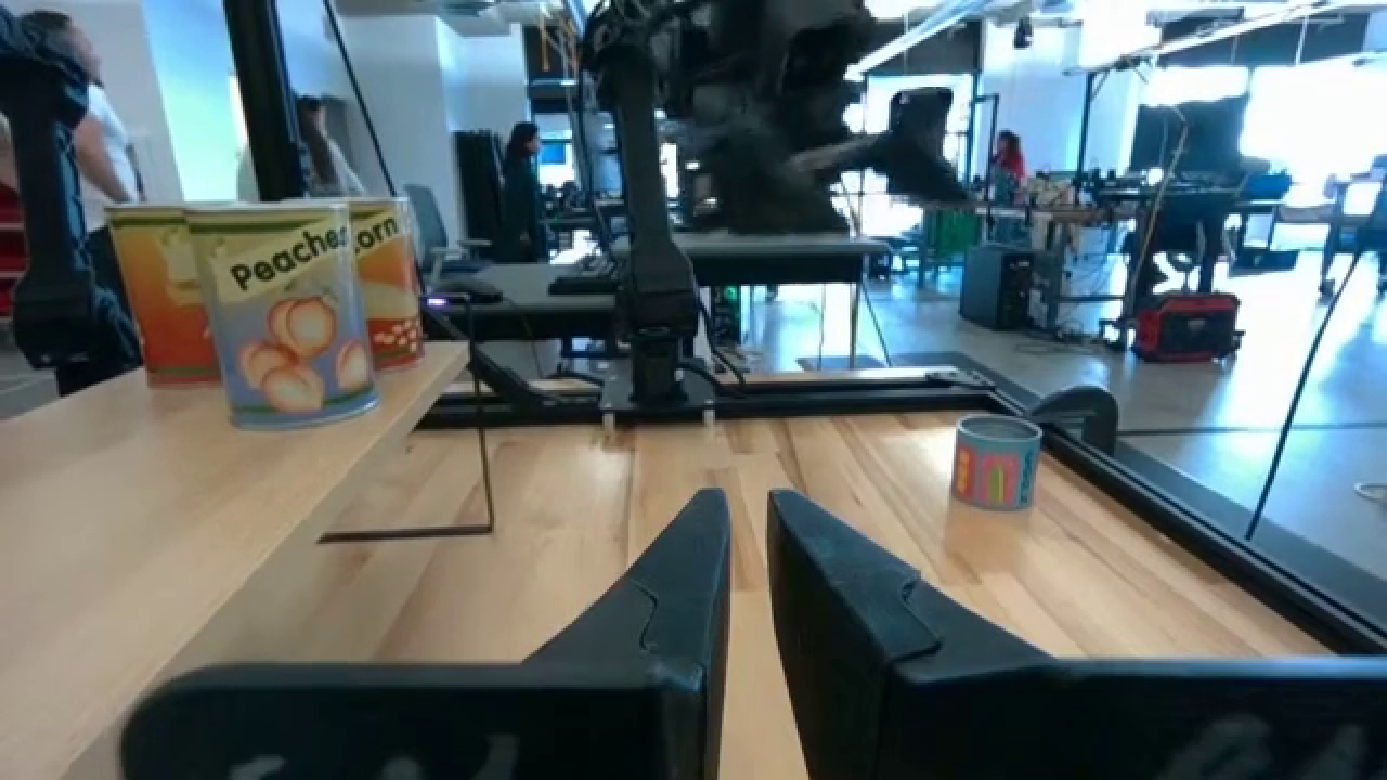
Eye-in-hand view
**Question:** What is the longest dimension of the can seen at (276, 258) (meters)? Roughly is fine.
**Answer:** ~0.10 meters

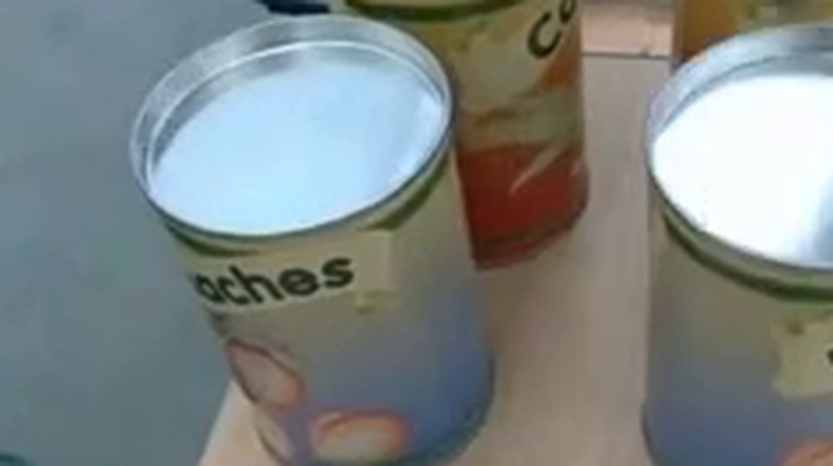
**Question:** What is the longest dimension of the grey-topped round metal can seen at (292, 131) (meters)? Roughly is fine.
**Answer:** ~0.11 meters

